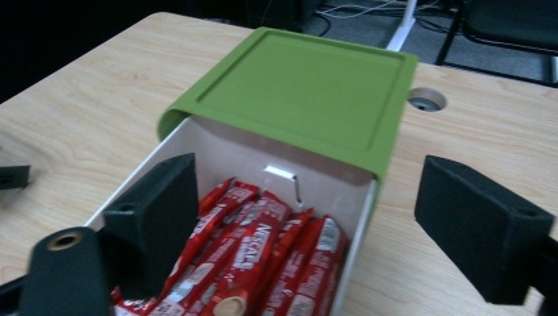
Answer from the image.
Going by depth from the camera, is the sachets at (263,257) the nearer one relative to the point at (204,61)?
Yes

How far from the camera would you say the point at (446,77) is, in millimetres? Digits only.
402

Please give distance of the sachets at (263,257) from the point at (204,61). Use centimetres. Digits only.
37.5

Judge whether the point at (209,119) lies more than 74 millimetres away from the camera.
Yes

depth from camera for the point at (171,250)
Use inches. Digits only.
3.0

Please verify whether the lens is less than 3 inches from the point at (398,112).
No

